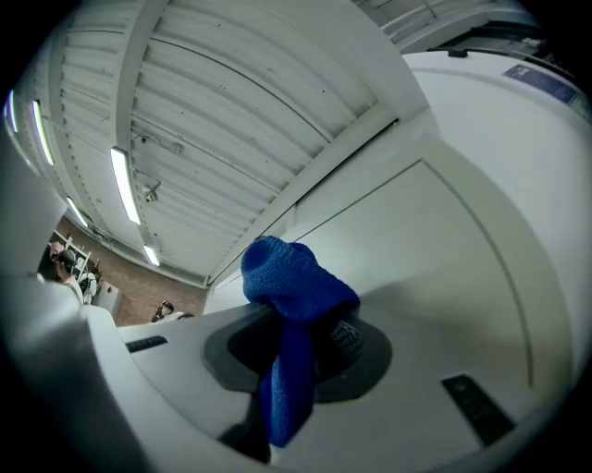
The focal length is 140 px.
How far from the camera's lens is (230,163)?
1.19m

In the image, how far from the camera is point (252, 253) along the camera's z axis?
9.2cm

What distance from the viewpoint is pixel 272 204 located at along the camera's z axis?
1.58 metres

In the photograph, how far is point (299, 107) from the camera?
819 millimetres

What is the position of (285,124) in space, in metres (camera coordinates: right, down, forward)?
(-0.096, -0.846, 0.930)

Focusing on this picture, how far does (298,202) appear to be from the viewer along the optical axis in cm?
133.9

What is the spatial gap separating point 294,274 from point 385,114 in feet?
3.83

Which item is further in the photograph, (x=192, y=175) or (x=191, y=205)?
(x=191, y=205)

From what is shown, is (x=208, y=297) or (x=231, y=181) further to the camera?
(x=208, y=297)

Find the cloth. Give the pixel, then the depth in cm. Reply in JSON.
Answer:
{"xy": [291, 281], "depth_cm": 7.6}

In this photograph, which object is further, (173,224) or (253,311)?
(173,224)

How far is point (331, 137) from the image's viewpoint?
99.4 centimetres

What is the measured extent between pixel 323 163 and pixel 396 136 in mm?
562

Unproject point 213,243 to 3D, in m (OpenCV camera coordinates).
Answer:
(-1.610, 0.213, 2.428)

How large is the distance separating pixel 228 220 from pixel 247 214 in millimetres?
340

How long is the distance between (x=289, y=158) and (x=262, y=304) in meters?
1.31

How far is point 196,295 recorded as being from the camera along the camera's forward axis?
13.479ft

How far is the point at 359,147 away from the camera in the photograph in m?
0.88
